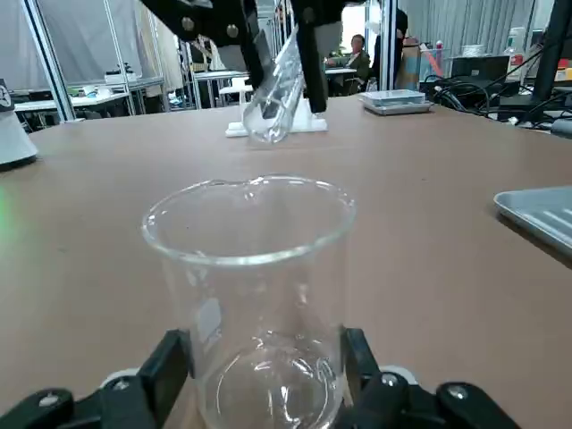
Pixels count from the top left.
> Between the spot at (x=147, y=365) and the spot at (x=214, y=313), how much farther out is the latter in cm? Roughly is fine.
3 cm more distance.
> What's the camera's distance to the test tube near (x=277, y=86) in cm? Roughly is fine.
It's about 24 cm away.
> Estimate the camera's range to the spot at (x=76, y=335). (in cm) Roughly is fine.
I'd say 21 cm.
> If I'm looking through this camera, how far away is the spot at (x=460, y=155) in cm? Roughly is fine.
About 51 cm from the camera.
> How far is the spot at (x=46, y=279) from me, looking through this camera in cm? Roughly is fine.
Close to 28 cm.
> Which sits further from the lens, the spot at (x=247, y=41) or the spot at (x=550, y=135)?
The spot at (x=550, y=135).
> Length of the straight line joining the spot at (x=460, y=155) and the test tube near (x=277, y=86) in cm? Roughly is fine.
Approximately 38 cm.
